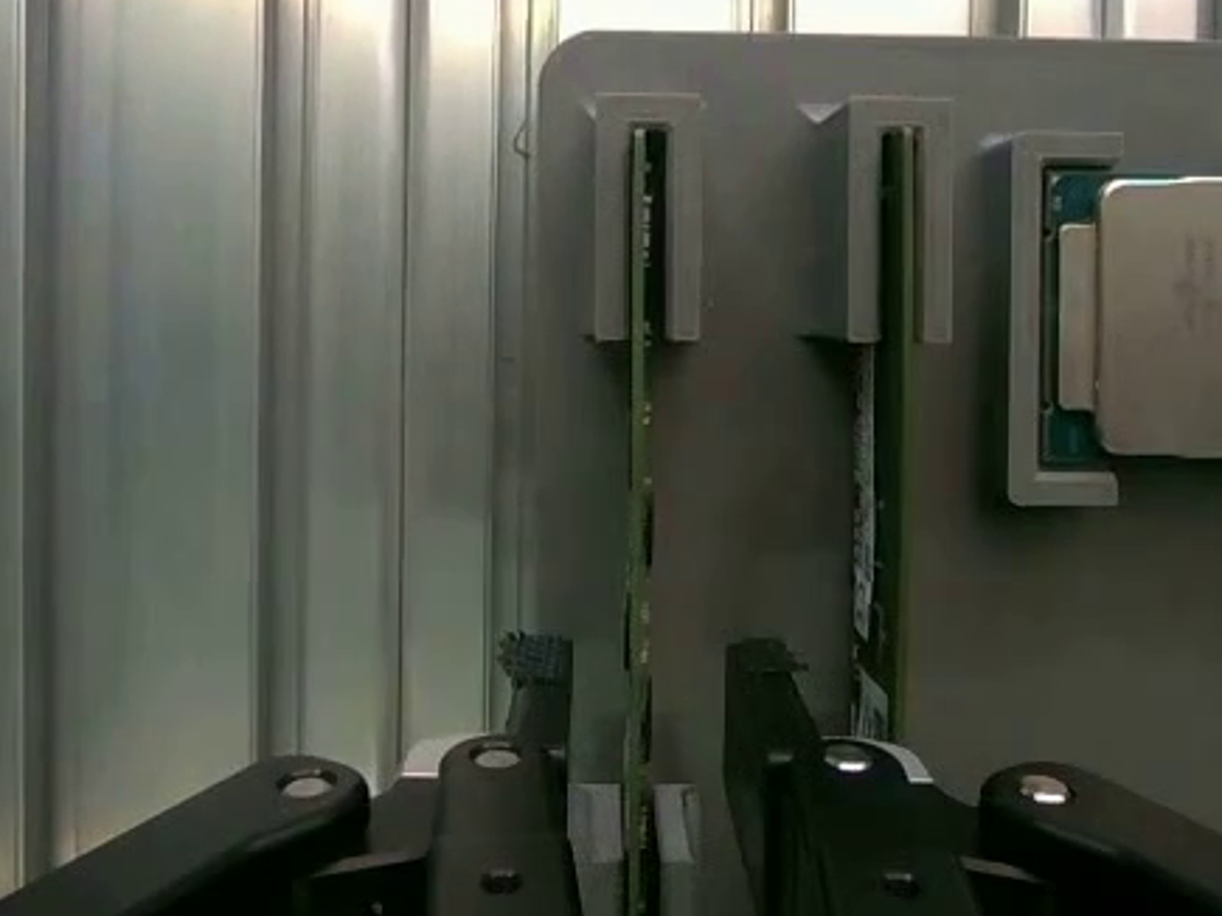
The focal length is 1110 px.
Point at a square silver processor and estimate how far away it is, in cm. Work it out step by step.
Pixel: (1214, 352)
Edge pixels: (1217, 178), (1217, 456)
Apparent size = 456 - 178 = 278 px
Real size ~ 4.3 cm
Depth = focal length * real size / apparent size = 1110 * 4.3 / 278 = 17.2 cm
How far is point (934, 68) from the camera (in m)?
0.182
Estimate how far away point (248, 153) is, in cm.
18.6
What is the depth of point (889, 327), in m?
0.159
